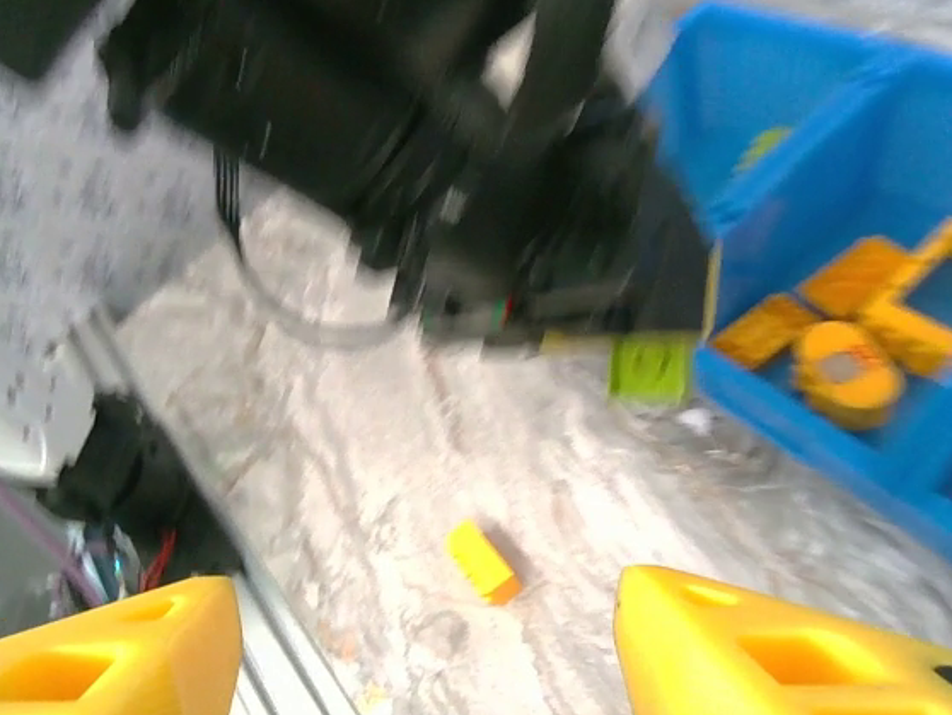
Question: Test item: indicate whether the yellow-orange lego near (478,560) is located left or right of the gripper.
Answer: right

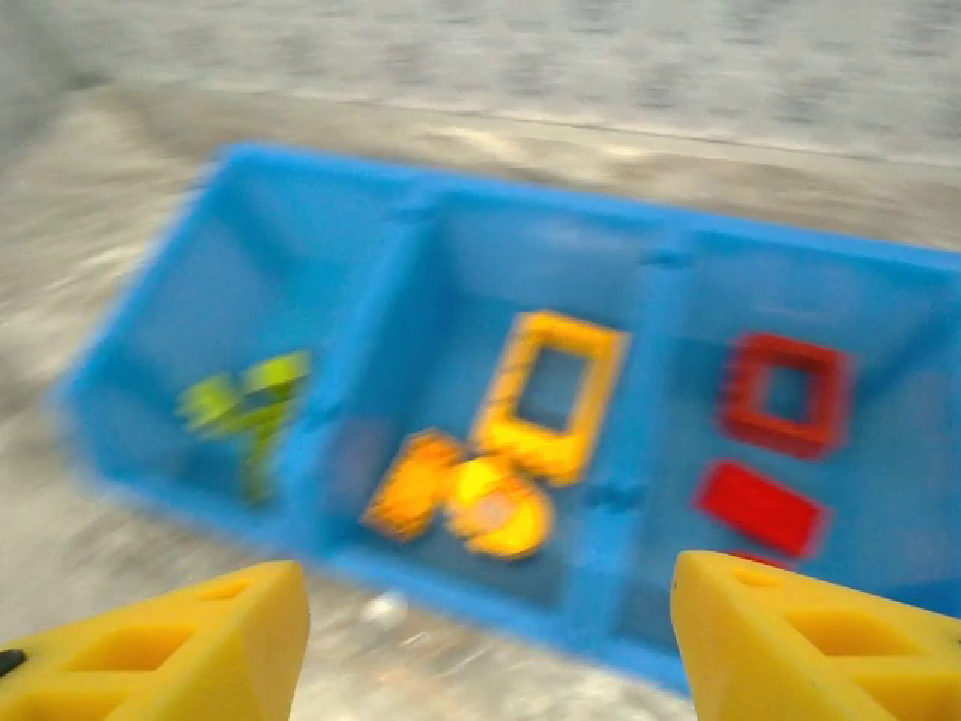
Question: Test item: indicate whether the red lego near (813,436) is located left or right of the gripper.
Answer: right

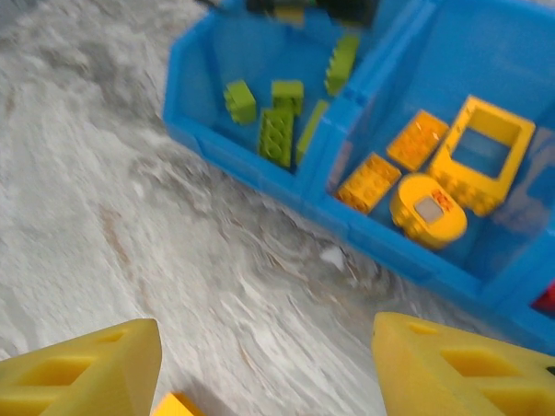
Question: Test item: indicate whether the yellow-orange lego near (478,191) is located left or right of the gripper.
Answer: right

